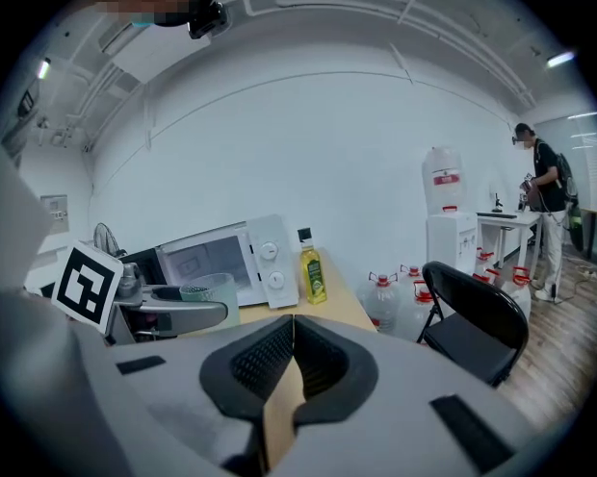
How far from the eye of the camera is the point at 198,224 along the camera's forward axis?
98.9 cm

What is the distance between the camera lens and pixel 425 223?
0.947 meters

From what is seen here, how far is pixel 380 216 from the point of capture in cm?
94.9

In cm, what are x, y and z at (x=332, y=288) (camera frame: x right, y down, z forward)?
(10.6, 15.6, 43.0)

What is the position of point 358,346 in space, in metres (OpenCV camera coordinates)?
(0.031, 0.056, 0.062)

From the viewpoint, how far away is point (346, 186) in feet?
3.048

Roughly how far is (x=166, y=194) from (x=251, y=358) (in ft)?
4.847

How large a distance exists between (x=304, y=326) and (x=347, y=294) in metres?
0.340

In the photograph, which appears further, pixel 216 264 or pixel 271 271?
pixel 216 264

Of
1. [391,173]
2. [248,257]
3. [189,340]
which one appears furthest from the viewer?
[391,173]

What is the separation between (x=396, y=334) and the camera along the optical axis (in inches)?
28.54

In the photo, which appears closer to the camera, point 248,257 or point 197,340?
point 197,340

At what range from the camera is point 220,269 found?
2.102 feet

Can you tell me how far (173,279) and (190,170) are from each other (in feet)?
3.160

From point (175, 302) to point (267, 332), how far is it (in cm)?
11.6

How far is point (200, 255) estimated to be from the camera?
1.922 ft

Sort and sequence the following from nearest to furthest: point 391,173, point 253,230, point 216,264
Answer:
1. point 253,230
2. point 216,264
3. point 391,173

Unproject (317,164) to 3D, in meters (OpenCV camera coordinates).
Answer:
(0.127, -0.495, 0.914)

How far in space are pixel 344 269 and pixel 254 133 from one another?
1174 mm

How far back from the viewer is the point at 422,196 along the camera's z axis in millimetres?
921

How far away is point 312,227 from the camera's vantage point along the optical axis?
38.26 inches

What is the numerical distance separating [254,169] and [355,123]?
0.807m

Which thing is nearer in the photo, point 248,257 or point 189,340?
point 189,340
